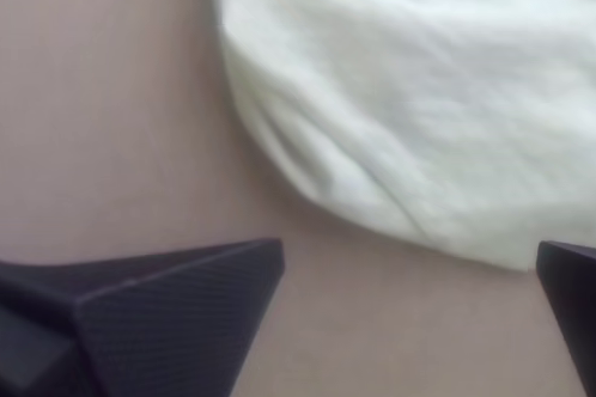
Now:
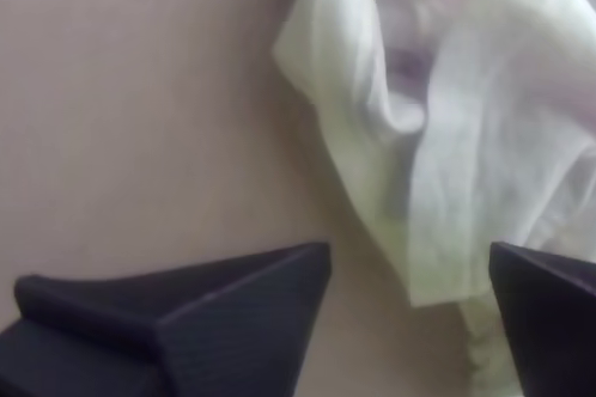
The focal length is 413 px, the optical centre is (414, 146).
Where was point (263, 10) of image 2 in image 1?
[203, 16]
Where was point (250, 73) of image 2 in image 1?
[199, 73]
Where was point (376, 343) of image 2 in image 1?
[353, 316]
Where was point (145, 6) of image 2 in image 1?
[107, 34]
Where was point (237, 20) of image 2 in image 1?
[182, 30]
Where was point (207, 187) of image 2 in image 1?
[176, 181]
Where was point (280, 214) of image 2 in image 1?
[241, 197]
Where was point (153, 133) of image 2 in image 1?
[126, 141]
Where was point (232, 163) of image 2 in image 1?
[194, 156]
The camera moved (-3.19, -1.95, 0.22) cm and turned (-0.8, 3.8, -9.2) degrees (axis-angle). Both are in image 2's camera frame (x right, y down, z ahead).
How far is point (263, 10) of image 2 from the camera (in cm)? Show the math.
In image 1: (203, 16)
Lens distortion: too large to triangulate
Depth ≈ 14.2 cm
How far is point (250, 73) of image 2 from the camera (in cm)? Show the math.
In image 1: (199, 73)
Lens distortion: too large to triangulate
Depth ≈ 14.3 cm
